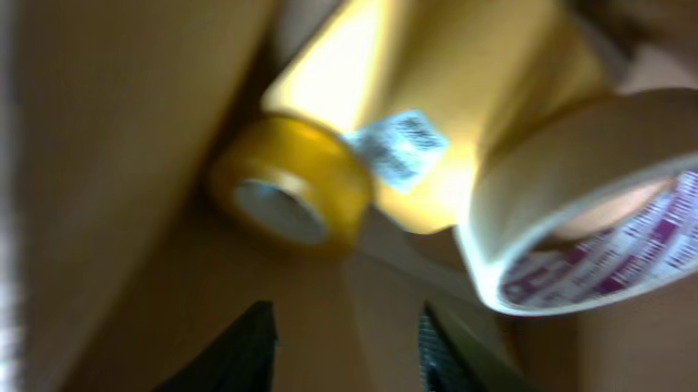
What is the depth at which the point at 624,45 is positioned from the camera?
10.6cm

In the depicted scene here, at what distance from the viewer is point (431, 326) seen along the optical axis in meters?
0.083

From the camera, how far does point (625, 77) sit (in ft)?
0.364

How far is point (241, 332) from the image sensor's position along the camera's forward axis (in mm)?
73

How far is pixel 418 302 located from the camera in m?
0.186

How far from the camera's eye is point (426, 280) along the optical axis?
18.4 cm

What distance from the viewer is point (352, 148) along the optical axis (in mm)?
116
